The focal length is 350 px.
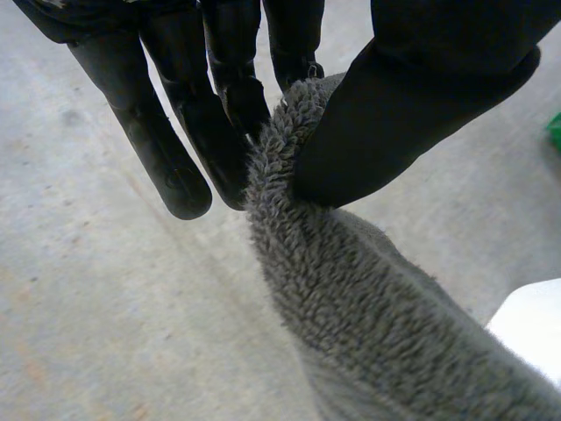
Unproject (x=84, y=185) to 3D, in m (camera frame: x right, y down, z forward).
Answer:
(-0.424, -0.060, 0.737)

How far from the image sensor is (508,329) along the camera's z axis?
812mm

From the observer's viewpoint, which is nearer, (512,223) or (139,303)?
(139,303)

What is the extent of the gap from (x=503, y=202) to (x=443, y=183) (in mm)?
214

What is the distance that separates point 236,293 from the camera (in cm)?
76.4

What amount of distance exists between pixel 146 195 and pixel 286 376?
49.9 cm

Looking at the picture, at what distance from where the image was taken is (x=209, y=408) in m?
0.68

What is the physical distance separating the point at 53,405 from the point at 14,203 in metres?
0.40

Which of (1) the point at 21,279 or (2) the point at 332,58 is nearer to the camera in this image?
(1) the point at 21,279

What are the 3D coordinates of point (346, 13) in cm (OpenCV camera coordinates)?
(20.7, -63.4, 108.3)

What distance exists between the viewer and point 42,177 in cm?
72.1

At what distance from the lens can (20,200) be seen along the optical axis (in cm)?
70.1

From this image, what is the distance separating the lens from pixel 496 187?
107.1 cm

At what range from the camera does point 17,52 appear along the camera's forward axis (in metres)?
0.78

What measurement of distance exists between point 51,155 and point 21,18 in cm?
35.4

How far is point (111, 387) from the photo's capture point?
64.8cm

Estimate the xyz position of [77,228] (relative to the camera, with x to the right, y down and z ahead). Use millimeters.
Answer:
(-424, 31, 712)

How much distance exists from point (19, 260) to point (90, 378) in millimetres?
270

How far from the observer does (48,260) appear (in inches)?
26.92

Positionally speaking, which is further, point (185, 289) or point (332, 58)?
point (332, 58)

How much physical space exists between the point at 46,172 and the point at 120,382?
46.0cm
